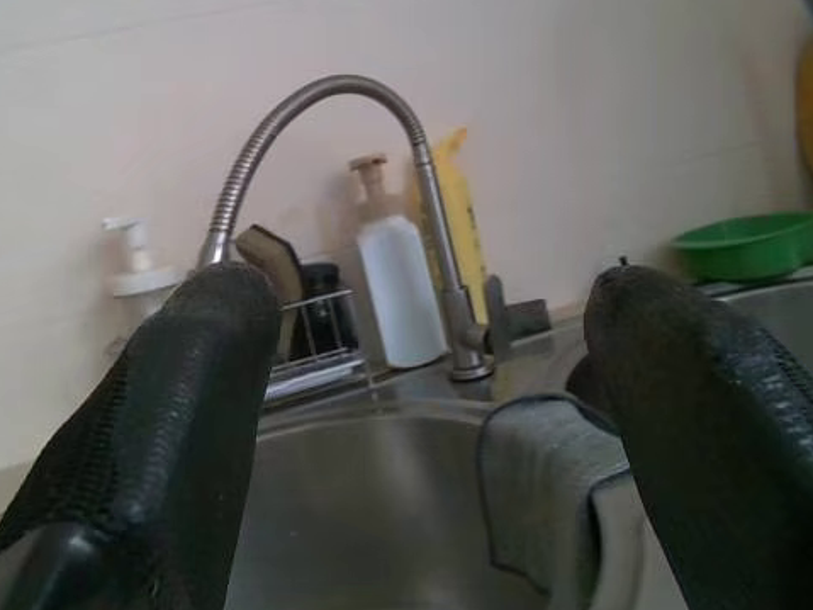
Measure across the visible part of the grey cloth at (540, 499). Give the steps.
Actual size ≈ 11.2 cm
Opposite edges: (520, 572), (569, 397)
Apparent size = √((569 - 520)² + (572 - 397)²) = 182 px
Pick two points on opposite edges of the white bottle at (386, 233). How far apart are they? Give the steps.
Actual size ≈ 19.0 cm
Opposite edges: (366, 156), (420, 363)
Apparent size = √((420 - 366)² + (363 - 156)²) = 214 px
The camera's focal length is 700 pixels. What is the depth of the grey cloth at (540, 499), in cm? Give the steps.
Distance = focal length × actual size / apparent size = 700 × 11.2 / 182 = 43.1 cm
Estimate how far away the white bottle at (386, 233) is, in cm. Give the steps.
Distance = focal length × actual size / apparent size = 700 × 19.0 / 214 = 62.1 cm
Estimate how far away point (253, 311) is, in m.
0.088
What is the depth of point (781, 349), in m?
0.070
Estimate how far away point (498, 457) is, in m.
0.449
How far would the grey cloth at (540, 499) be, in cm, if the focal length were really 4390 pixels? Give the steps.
Distance = focal length × actual size / apparent size = 4390 × 11.2 / 182 = 270.2 cm
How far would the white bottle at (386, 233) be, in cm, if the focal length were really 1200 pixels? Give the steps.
Distance = focal length × actual size / apparent size = 1200 × 19.0 / 214 = 106.5 cm
